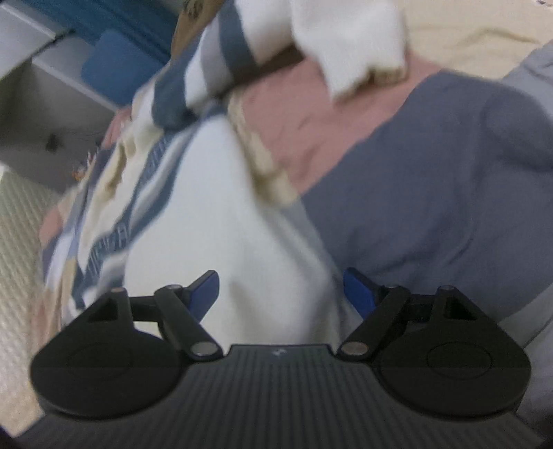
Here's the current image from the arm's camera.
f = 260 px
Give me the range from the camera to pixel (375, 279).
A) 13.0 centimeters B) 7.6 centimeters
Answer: A
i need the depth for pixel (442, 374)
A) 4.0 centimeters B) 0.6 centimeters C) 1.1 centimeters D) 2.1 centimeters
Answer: A
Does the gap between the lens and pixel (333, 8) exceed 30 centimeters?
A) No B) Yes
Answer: A
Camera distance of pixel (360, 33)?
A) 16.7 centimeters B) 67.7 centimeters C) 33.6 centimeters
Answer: A
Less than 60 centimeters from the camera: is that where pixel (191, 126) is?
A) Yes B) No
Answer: A
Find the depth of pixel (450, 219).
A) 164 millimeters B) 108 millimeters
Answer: B
